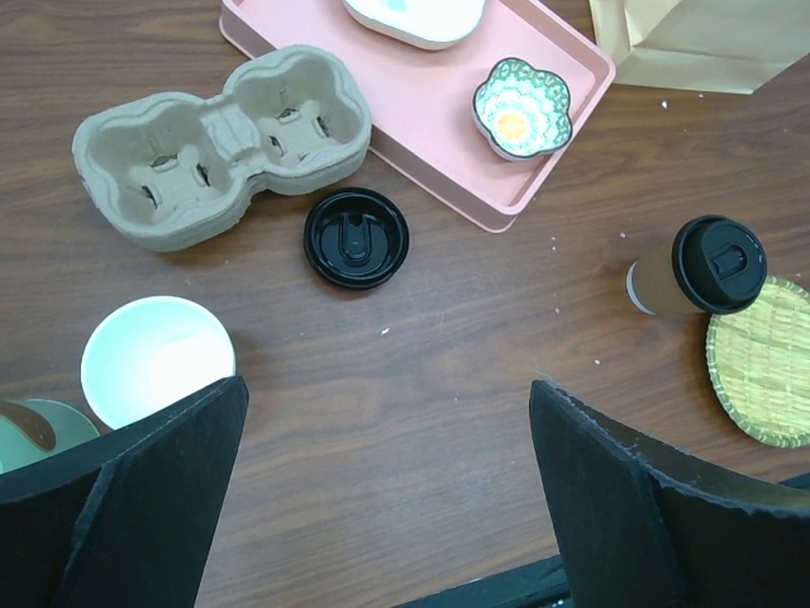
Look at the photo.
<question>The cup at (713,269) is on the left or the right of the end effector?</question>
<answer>right</answer>
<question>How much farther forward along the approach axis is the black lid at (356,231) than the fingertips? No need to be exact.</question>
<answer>about 10 inches</answer>
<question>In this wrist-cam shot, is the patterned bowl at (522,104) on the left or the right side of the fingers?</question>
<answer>right</answer>
